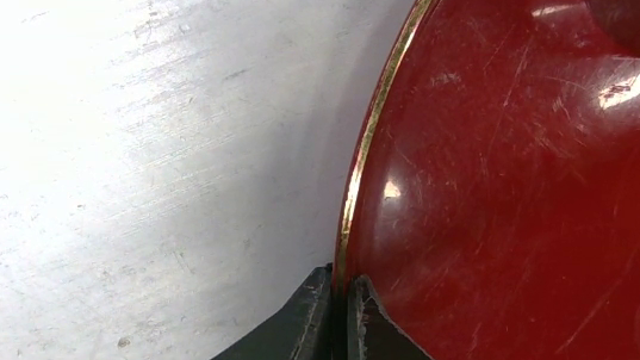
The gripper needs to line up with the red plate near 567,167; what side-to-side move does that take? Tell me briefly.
Maybe 67 millimetres right.
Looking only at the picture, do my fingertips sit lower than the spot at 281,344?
No.
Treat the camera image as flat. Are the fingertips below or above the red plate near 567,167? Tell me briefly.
In the camera image, the fingertips are below the red plate near 567,167.
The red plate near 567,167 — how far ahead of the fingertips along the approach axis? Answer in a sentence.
The red plate near 567,167 is 29 millimetres ahead.
